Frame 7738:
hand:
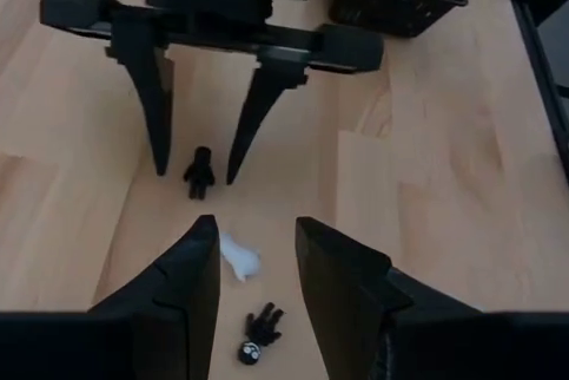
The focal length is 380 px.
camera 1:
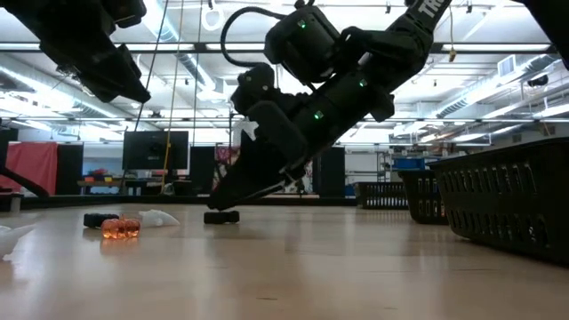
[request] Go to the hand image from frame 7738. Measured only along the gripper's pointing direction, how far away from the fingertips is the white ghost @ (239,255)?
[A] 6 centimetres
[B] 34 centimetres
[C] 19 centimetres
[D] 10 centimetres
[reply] D
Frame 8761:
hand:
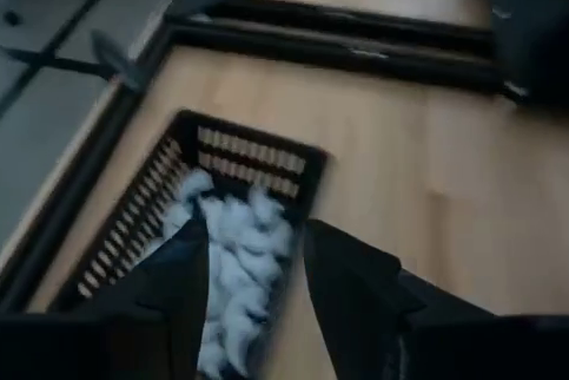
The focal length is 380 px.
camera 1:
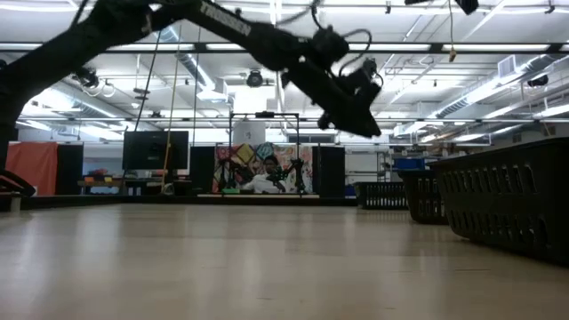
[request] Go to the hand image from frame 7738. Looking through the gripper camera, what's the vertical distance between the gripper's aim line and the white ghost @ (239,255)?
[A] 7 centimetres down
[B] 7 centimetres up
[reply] A
